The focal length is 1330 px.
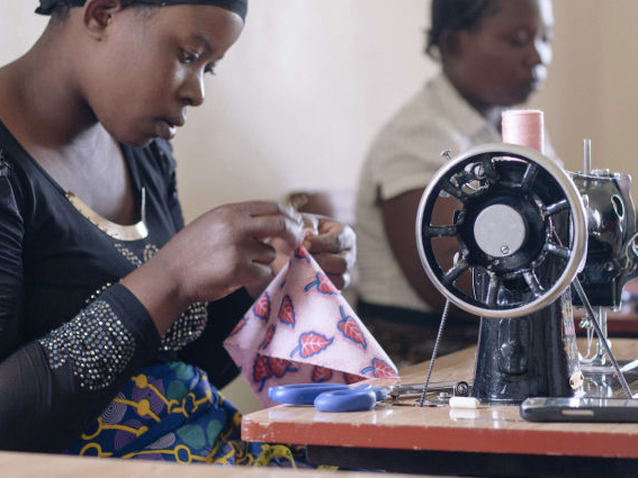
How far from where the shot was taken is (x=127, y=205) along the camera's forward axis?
82.7 inches

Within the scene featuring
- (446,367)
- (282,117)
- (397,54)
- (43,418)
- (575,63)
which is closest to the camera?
(43,418)

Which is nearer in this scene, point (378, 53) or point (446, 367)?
point (446, 367)

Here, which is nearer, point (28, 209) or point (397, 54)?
point (28, 209)

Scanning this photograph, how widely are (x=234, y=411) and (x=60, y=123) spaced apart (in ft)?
1.62

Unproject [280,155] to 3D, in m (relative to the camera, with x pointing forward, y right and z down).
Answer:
(3.31, -0.10, -0.21)

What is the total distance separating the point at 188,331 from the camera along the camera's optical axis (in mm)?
2030

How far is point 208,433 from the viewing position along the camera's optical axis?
188 cm

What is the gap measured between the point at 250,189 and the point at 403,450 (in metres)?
1.75

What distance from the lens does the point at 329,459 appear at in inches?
59.3

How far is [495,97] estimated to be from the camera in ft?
10.9

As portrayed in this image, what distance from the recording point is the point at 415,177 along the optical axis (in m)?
2.97

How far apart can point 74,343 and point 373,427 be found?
0.43 metres

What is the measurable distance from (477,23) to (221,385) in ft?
4.68

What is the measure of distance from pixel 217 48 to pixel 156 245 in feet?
1.10

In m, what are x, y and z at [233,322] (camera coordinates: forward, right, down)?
(2.20, -0.14, 0.14)

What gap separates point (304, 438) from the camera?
1.47 metres

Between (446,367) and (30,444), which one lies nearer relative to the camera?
(30,444)

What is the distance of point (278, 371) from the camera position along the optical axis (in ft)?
6.33

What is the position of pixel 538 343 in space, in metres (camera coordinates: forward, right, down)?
(1.59, 0.26, 0.12)

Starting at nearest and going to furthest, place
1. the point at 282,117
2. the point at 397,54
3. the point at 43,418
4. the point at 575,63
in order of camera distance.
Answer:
the point at 43,418 < the point at 282,117 < the point at 397,54 < the point at 575,63

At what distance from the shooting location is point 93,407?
1.69 meters

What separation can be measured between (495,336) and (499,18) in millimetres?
1850
